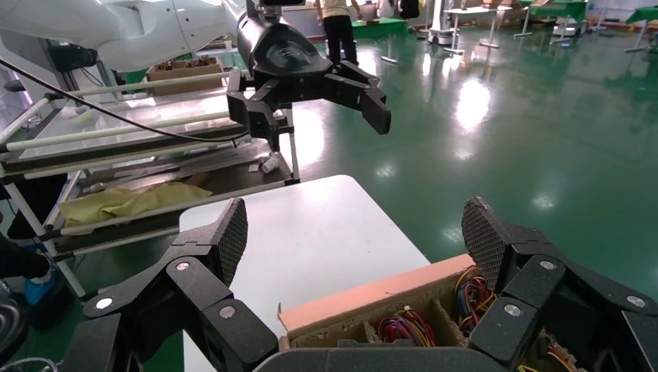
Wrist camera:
Input: How far is the white table near (310, 232) from me, looking through this camera?
Output: Somewhere near 92 centimetres.
Input: How far back from the lens is point (102, 231)?
Output: Maybe 138 centimetres.
Input: Report the depth value at point (188, 177).
Output: It's 173 centimetres away.
Input: How much distance separates the camera from point (467, 274)?
Output: The camera is 44 centimetres from point (467, 274).
Input: What distance is point (467, 322) from the camera at?
Output: Around 41 centimetres.
Input: Tell me how far it is between point (467, 274) and the white table near (310, 232).
Output: ~53 centimetres
